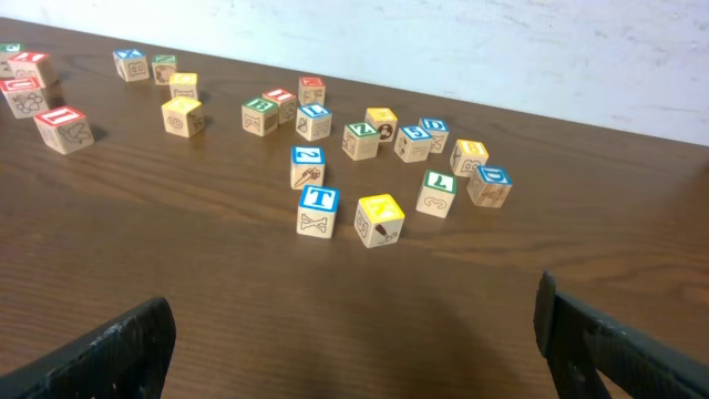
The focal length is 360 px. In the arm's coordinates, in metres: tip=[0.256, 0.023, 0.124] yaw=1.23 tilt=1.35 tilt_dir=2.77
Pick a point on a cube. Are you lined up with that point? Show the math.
Cube: pixel (380, 214)
Going straight down, the gripper lands: below the picture
Error right in the picture ≈ 0.034 m
Error up in the picture ≈ 0.165 m
Picture right, in the arm's axes = (cos(yaw), sin(yaw)) = (cos(1.23), sin(1.23)) = (0.334, 0.942)
Picture up, in the arm's axes = (-sin(yaw), cos(yaw)) = (-0.942, 0.334)
Move = error right × picture right + error up × picture up = 0.034 × (0.334, 0.942) + 0.165 × (-0.942, 0.334) = (-0.144, 0.087) m
Target = tip + move = (0.256, 0.023) + (-0.144, 0.087) = (0.112, 0.110) m
Distance to move = √((-0.144)² + 0.087²) = 0.168 m
Lined up (within 0.02 m)? 0.168 ≥ 0.02, so no
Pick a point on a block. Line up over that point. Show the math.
Block: pixel (62, 123)
Going straight down, the gripper lands: below the picture
Error right in the picture ≈ -0.254 m
Error up in the picture ≈ 0.240 m
Picture right, in the arm's axes = (cos(yaw), sin(yaw)) = (cos(1.23), sin(1.23)) = (0.334, 0.942)
Picture up, in the arm's axes = (-sin(yaw), cos(yaw)) = (-0.942, 0.334)
Move = error right × picture right + error up × picture up = -0.254 × (0.334, 0.942) + 0.240 × (-0.942, 0.334) = (-0.311, -0.159) m
Target = tip + move = (0.256, 0.023) + (-0.311, -0.159) = (-0.055, -0.136) m
Distance to move = √((-0.311)² + (-0.159)²) = 0.349 m
Lined up to begin with (within 0.02 m)? 0.349 ≥ 0.02, so no
